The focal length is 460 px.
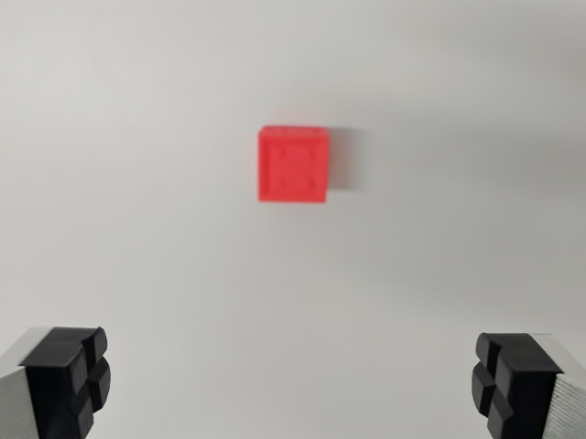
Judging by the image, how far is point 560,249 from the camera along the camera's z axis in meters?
0.43

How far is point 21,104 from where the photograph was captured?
1.284ft

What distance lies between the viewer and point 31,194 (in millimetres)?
413

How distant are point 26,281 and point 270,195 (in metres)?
0.26

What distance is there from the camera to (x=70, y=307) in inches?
17.46

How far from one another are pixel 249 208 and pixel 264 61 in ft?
0.41

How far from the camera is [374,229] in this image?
42.2 centimetres

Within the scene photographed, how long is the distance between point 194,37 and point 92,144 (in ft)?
0.41

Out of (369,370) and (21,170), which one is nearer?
(21,170)

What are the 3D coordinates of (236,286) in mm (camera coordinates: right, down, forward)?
(-60, 62, 438)

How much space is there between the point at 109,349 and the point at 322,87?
32.2cm

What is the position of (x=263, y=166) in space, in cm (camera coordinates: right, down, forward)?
(-2.9, -4.2, 35.7)

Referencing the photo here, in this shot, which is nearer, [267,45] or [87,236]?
[267,45]

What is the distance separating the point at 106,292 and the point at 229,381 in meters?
0.15

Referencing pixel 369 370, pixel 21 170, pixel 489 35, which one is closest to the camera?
pixel 489 35

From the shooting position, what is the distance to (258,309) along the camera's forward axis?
1.459 feet

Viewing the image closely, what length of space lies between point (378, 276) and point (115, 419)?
30.7cm

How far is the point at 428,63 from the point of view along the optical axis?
382 millimetres

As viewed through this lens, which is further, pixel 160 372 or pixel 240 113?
pixel 160 372

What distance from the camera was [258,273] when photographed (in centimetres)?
43.4

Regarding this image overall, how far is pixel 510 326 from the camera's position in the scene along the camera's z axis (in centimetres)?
44.9

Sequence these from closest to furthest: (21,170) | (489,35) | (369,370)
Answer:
(489,35) → (21,170) → (369,370)

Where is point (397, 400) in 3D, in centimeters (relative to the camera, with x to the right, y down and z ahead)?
(9.9, 18.2, 47.4)
